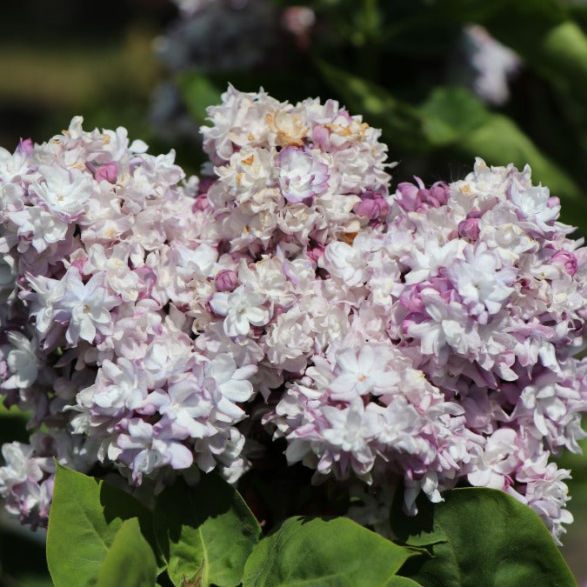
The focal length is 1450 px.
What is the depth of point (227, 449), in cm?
46.1
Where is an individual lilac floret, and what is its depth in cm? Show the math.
Position in the image: (301, 175)
Edges: (286, 147), (313, 196)
Apparent size = √((313 - 286)² + (196 - 147)²) = 56 px
True size ≈ 1.8 cm
Depth = focal length × true size / apparent size = 1450 × 1.8 / 56 = 46.6 cm
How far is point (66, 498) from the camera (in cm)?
46.0
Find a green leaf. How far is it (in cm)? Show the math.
Position in the image: (379, 109)
Edges: (317, 63), (430, 147)
Apparent size = √((430 - 317)² + (147 - 63)²) = 141 px
True size ≈ 6.6 cm
Depth = focal length × true size / apparent size = 1450 × 6.6 / 141 = 67.9 cm
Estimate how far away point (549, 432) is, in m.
0.468
